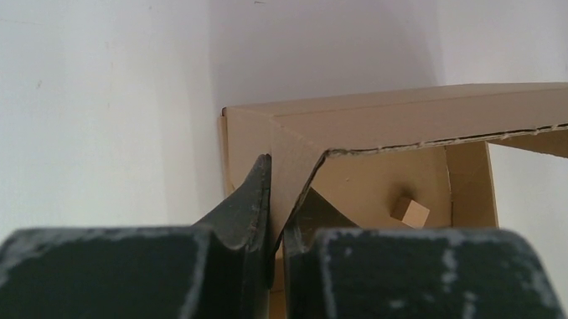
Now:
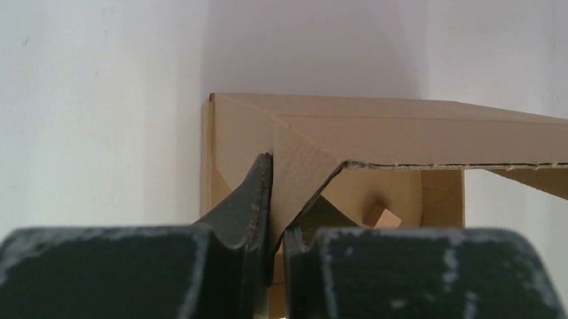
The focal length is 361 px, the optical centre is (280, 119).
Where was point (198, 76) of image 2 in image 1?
[208, 94]
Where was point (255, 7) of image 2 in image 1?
[255, 16]
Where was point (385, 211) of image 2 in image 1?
[412, 202]
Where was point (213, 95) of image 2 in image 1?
[225, 109]
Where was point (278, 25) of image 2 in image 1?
[281, 31]
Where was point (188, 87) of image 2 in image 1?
[200, 106]
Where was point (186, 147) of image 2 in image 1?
[205, 165]
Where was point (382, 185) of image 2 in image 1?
[406, 175]
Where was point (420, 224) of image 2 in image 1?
[450, 214]
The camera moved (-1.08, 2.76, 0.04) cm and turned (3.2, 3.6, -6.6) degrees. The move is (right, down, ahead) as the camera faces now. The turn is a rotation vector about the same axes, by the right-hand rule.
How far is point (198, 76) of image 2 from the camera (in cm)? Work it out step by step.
Match in image 1: (208, 94)
Lens distortion: small
Without the rotation = (208, 94) rotated by (-3.2, -3.6, 6.6) degrees = (187, 104)
Shift in y = 104 - 76 = 28 px
Pixels from centre = 104 - 119 = -15 px
Depth = (focal length * move down - pixels from centre * move ahead) / shift = (361 * 2.76 - (-15) * 0.04) / 28 = (996.36 - (-0.6)) / 28 = 996.96 / 28 = 35.6 cm
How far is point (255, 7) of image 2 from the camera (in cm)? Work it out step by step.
Match in image 1: (255, 16)
Lens distortion: small
Without the rotation = (255, 16) rotated by (-3.2, -3.6, 6.6) degrees = (243, 34)
Shift in y = 34 - 7 = 27 px
Pixels from centre = 34 - 119 = -85 px
Depth = (focal length * move down - pixels from centre * move ahead) / shift = (361 * 2.76 - (-85) * 0.04) / 27 = (996.36 - (-3.4)) / 27 = 999.76 / 27 = 37.0 cm
